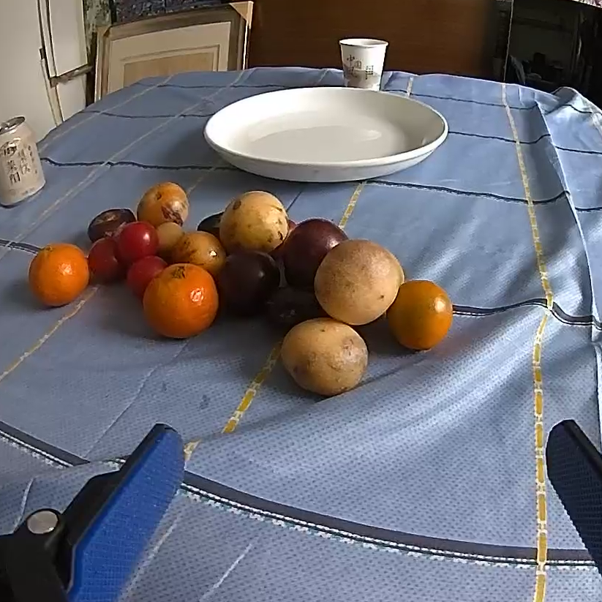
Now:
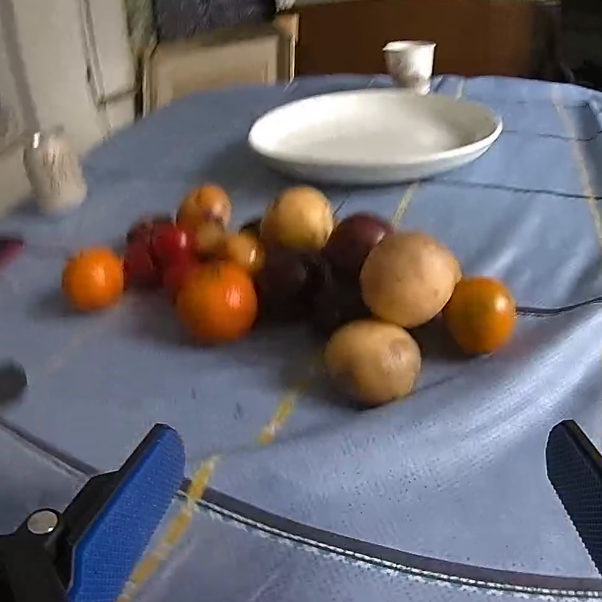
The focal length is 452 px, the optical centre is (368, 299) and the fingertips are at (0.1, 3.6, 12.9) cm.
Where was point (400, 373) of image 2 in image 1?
[349, 368]
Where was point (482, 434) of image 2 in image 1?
[422, 422]
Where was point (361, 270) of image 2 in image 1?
[315, 274]
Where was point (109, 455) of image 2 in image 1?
[83, 443]
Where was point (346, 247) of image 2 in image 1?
[301, 251]
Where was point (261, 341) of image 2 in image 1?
[221, 335]
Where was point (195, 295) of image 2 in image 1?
[162, 293]
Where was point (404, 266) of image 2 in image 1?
[355, 272]
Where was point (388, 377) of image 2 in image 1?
[338, 372]
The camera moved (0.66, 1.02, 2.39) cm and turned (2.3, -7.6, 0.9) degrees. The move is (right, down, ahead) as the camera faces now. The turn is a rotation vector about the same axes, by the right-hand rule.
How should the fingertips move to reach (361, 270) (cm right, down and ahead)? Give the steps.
Match in image 1: (315, 274)
Lens distortion: small
With the camera's turn undone = (315, 274) rotated by (-2.3, 7.6, -0.9) degrees = (375, 293)
Disparity in y = 293 − 270 = 23 px
Pixels from centre = 293 − 299 = -6 px
Depth = (focal length × move down − pixels from centre × move ahead) / disparity = (452 × 1.02 − (-6) × 2.39) / 23 = (461.04 − (-14.34)) / 23 = 475.38 / 23 = 20.7 cm
Right of the camera = (x − centre x) × depth / focal length = (361 − 368) × 20.7 / 452 = -0.3 cm
Down from the camera = (y − centre y) × depth / focal length = (270 − 299) × 20.7 / 452 = -1.3 cm
From the fingertips = (right, down, depth) − fingertips = (-0.3, -1.3, 20.7) − (0.1, 3.6, 12.9) = (-0.4, -4.9, 7.8) cm
Between the fingers? no
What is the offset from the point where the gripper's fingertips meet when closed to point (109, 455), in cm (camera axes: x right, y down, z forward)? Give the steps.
Match in image 1: (83, 443)
Lens distortion: too large to triangulate
Estimated depth ≈ 16.7 cm
Right of the camera ≈ -11.5 cm
Down from the camera ≈ 6.9 cm
From the fingertips = (right, down, depth) − fingertips = (-11.5, 6.9, 16.7) − (0.1, 3.6, 12.9) = (-11.6, 3.3, 3.8) cm
Between the fingers? no
